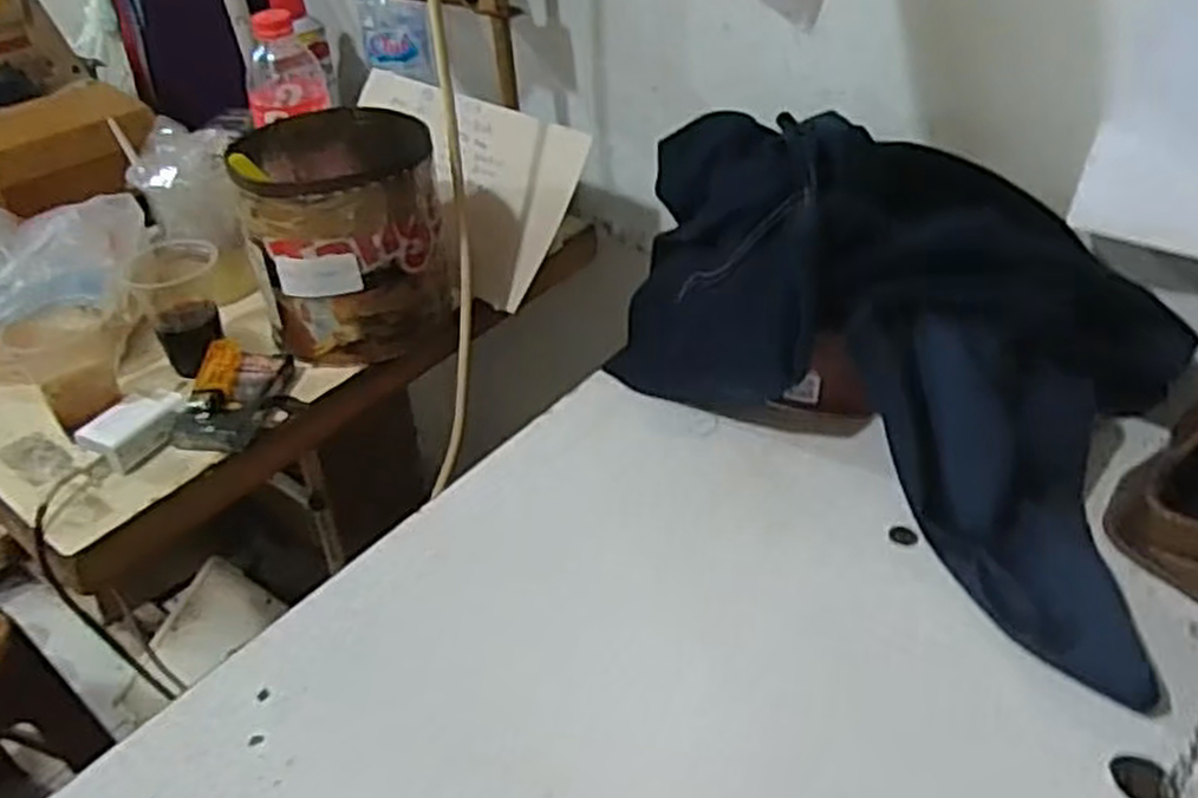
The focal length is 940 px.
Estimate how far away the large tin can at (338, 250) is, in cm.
75.8
